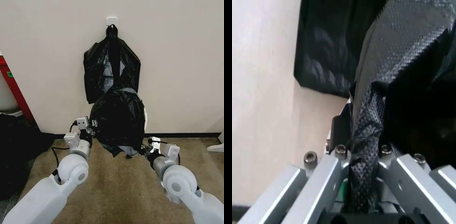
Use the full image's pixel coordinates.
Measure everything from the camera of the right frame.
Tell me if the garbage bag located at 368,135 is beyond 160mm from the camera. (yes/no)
No.
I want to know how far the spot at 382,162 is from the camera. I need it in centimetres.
Approx. 9.2cm.
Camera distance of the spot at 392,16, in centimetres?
Approx. 10.8cm.
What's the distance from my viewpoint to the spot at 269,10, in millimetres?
Approx. 272mm.
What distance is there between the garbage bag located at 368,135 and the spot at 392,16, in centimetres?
Approx. 6.7cm.
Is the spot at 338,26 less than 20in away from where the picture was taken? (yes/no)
Yes.
